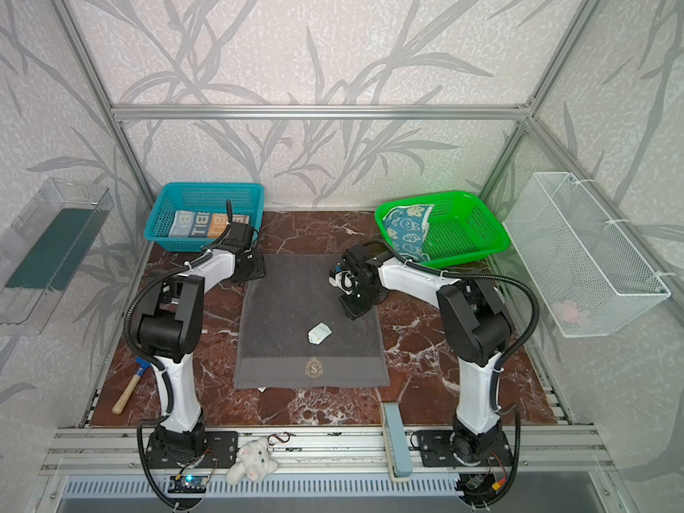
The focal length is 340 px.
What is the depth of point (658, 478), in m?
0.65
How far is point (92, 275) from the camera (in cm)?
91.6
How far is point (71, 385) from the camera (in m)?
0.83
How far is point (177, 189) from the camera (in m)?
1.18
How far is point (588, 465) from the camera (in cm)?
74.1
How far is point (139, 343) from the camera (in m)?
0.54
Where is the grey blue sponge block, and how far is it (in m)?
(400, 454), 0.698 m
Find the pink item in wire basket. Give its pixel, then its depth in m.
(567, 311), 0.738 m
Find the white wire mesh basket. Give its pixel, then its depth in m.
(593, 283), 0.637 m
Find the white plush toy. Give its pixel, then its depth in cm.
(255, 459), 70.7 cm
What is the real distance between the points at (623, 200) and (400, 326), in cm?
57.4
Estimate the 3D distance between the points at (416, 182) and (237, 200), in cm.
64.2
